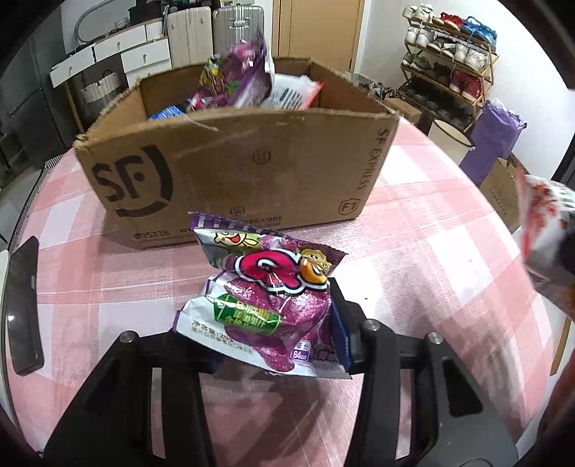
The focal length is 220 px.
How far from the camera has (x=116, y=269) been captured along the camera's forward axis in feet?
0.472

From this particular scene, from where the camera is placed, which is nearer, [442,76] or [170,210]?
[170,210]

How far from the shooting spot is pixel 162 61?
1.112 m

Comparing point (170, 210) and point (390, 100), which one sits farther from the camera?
point (390, 100)

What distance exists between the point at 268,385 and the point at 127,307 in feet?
0.367

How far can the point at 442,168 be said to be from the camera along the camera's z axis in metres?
0.259

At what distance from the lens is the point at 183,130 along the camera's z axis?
0.097 metres

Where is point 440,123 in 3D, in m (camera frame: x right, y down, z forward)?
(1.055, -0.736, 1.077)

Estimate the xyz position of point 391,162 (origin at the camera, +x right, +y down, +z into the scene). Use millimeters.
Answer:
(138, -89, 246)

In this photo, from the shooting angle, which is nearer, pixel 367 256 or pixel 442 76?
pixel 367 256

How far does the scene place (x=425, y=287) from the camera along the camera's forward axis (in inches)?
5.85

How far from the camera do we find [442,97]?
52.22 inches

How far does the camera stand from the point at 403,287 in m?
0.149

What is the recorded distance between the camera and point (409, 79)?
5.138ft

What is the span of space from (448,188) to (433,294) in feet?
0.551

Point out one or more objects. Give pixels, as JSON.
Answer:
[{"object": "dark flat phone", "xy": [21, 305]}, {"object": "open brown cardboard box", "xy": [237, 172]}]

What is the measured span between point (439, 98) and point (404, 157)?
2.016 meters

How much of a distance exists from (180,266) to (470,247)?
0.908 feet
